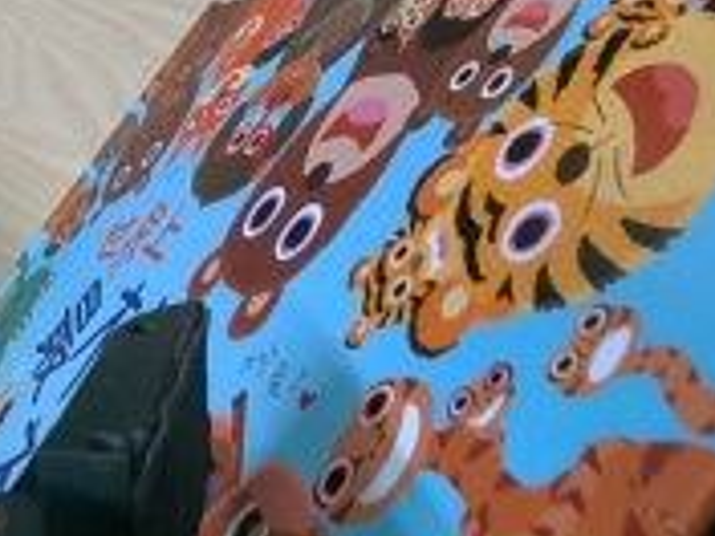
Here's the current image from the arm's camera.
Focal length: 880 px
Question: Does the point at (412, 387) lie farther from the camera than the point at (34, 111)? (yes/no)
Answer: No.

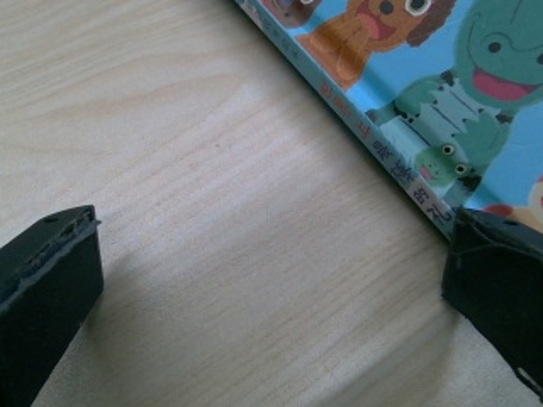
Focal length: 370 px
Question: Does the point at (173, 92) lie farther from the camera than the point at (403, 141)? (yes/no)
Answer: Yes.

